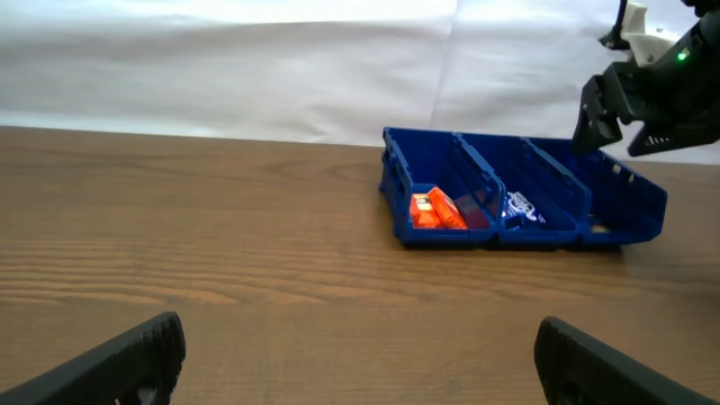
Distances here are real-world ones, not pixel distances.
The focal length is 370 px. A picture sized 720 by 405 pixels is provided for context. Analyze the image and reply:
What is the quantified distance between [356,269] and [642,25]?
1.176ft

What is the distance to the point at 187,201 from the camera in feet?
1.426

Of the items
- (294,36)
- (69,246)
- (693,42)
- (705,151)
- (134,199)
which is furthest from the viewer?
(705,151)

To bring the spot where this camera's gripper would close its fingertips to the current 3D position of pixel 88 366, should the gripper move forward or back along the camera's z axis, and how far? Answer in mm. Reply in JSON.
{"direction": "back", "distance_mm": 27}

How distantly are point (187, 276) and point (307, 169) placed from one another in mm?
248

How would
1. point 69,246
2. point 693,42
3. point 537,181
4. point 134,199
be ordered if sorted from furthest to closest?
point 537,181
point 134,199
point 69,246
point 693,42

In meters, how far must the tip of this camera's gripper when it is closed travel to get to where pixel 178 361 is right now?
0.048

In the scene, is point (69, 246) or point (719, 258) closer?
point (69, 246)

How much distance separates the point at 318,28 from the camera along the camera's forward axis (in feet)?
1.695

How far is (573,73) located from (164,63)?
63.1cm

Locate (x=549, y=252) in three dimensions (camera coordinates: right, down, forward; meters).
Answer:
(0.227, 0.056, 0.417)

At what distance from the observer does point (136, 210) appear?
409 mm

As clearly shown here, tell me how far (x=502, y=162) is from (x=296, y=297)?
1.157 ft

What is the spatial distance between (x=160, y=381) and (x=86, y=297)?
27.6cm

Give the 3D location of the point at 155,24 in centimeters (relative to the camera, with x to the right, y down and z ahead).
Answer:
(-27.3, -25.0, 50.3)

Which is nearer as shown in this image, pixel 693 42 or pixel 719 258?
pixel 693 42

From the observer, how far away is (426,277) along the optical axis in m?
0.364

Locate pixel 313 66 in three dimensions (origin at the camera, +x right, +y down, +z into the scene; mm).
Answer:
(-58, -204, 543)

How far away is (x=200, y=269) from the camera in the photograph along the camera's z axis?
342mm

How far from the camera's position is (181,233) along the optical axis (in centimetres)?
38.4

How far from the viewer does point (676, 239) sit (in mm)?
469

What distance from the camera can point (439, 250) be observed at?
0.402 meters

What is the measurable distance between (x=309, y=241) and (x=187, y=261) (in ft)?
0.402

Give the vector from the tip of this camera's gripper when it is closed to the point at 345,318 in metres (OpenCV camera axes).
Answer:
(-0.005, 0.063, 0.214)

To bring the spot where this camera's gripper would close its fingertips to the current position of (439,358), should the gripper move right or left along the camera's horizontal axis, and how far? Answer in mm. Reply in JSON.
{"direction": "right", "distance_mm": 69}

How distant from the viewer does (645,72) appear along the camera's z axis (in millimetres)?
321

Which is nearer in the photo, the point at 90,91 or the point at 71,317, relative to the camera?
the point at 71,317
